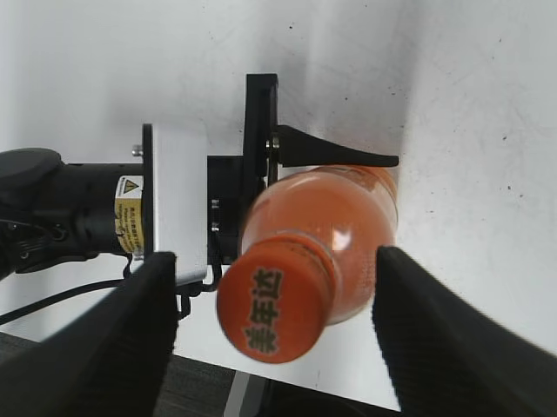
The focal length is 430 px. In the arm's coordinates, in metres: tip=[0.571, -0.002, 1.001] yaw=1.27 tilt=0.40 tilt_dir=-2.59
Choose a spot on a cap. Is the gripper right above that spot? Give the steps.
Cap: at (275, 308)
Going straight down, the gripper lands at: (276, 282)
Error right in the picture ≈ 0.005 m
Error up in the picture ≈ -0.002 m
Picture right, in the arm's axes = (cos(yaw), sin(yaw)) = (cos(1.27), sin(1.27)) = (0.296, 0.955)
Picture up, in the arm's axes = (-sin(yaw), cos(yaw)) = (-0.955, 0.296)
Move = error right × picture right + error up × picture up = 0.005 × (0.296, 0.955) + (-0.002) × (-0.955, 0.296) = (0.003, 0.004) m
Target = tip + move = (0.571, -0.002) + (0.003, 0.004) = (0.574, 0.002) m
Distance to move = √(0.003² + 0.004²) = 0.005 m
Lined up (within 0.02 m)? 0.005 < 0.02, so yes
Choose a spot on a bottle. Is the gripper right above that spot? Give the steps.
Bottle: at (339, 221)
Going straight down, the gripper lands at: (276, 282)
Error right in the picture ≈ 0.013 m
Error up in the picture ≈ 0.011 m
Picture right, in the arm's axes = (cos(yaw), sin(yaw)) = (cos(1.27), sin(1.27)) = (0.296, 0.955)
Picture up, in the arm's axes = (-sin(yaw), cos(yaw)) = (-0.955, 0.296)
Move = error right × picture right + error up × picture up = 0.013 × (0.296, 0.955) + 0.011 × (-0.955, 0.296) = (-0.007, 0.016) m
Target = tip + move = (0.571, -0.002) + (-0.007, 0.016) = (0.564, 0.014) m
Distance to move = √((-0.007)² + 0.016²) = 0.017 m
Lined up (within 0.02 m)? 0.017 < 0.02, so yes
